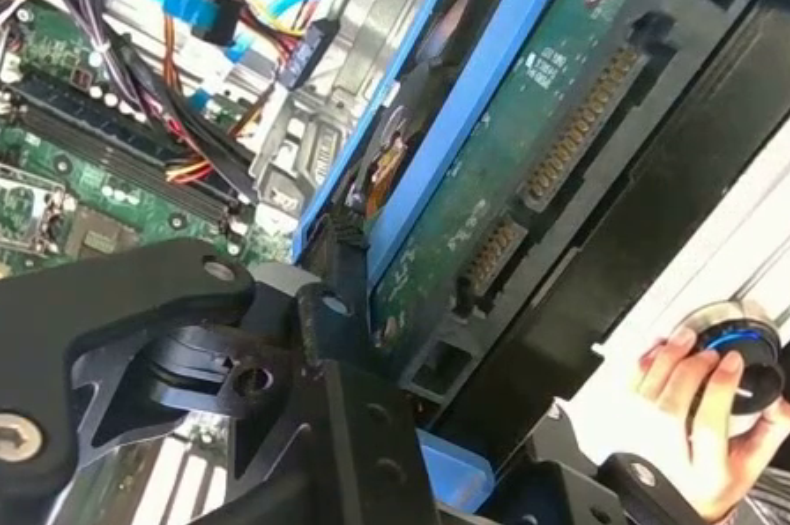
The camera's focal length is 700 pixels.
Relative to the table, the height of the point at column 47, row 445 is 37 cm.
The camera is 42 cm above the table.
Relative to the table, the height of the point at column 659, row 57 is 33 cm.
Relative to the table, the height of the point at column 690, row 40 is 33 cm.
